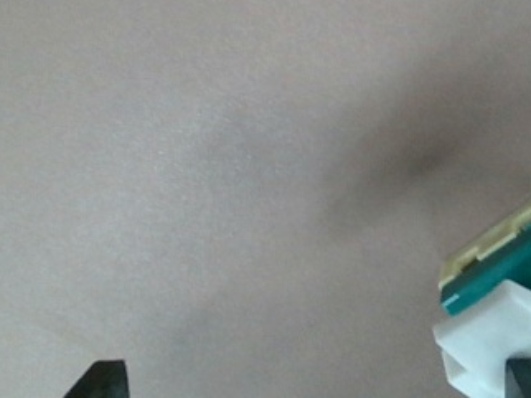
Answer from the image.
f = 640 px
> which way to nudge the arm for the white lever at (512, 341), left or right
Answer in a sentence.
To bring the tool in line with the white lever at (512, 341), nudge it right.
